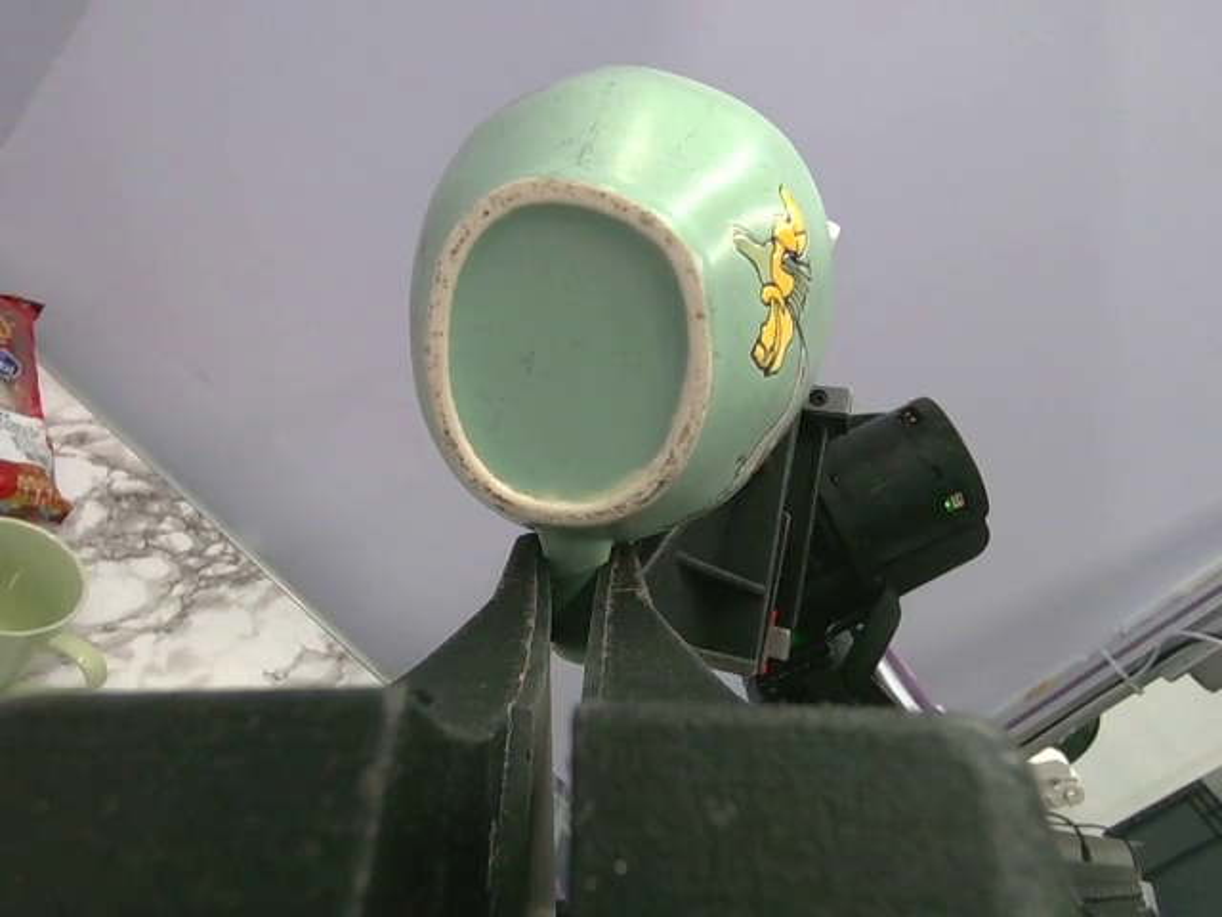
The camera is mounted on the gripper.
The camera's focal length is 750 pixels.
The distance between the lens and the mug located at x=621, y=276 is 3.9 inches.
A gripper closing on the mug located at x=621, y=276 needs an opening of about 2.8 inches.
